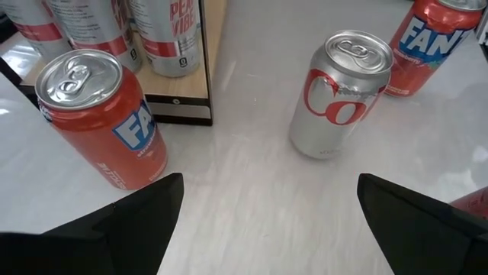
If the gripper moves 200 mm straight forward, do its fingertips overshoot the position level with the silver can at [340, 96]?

yes

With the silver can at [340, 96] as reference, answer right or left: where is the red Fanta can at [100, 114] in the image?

left

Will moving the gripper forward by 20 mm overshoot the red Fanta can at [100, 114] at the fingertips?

no

